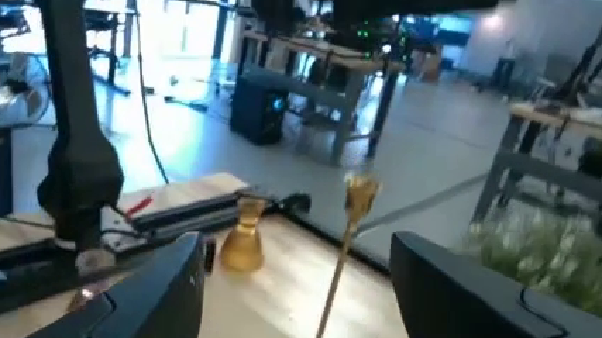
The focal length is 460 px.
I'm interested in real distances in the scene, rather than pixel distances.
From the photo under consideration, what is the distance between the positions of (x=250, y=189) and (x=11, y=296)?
44.6 cm

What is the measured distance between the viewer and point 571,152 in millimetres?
3266

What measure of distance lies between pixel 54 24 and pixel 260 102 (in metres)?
3.07

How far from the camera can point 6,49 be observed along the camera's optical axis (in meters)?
3.13

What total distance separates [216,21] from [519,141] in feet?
10.74

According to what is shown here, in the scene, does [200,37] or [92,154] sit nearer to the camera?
[92,154]

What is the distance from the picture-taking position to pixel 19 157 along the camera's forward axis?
8.546ft

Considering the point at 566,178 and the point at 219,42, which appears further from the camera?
the point at 219,42

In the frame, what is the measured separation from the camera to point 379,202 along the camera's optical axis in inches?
121.92

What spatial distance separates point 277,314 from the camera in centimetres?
58.0

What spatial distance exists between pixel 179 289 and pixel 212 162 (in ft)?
10.26

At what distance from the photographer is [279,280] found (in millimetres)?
649

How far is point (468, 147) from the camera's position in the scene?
15.143ft

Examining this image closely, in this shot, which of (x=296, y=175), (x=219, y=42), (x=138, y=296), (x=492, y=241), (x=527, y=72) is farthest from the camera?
(x=219, y=42)

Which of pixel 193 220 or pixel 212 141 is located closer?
pixel 193 220

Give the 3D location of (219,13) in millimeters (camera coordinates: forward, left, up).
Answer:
(4830, 875, 1651)

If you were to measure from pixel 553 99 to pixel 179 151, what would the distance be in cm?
249.7

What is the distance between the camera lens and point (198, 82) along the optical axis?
4.70m

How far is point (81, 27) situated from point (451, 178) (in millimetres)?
3626

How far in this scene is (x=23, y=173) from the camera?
240.5cm

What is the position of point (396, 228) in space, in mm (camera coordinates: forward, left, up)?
(2758, -559, -355)

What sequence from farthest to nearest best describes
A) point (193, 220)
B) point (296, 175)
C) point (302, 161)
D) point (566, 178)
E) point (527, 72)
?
1. point (527, 72)
2. point (302, 161)
3. point (296, 175)
4. point (566, 178)
5. point (193, 220)

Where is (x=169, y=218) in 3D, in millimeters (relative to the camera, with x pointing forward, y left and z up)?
(705, 207, -79)
